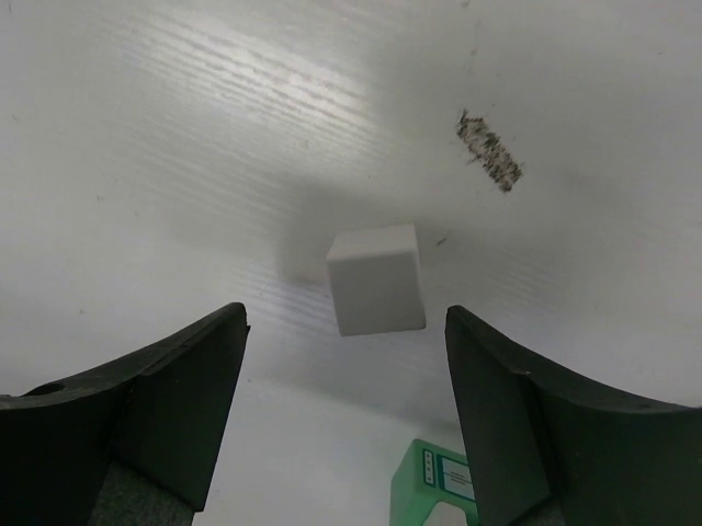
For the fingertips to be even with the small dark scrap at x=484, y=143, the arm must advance 4.6 cm.
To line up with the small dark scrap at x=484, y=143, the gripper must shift right.
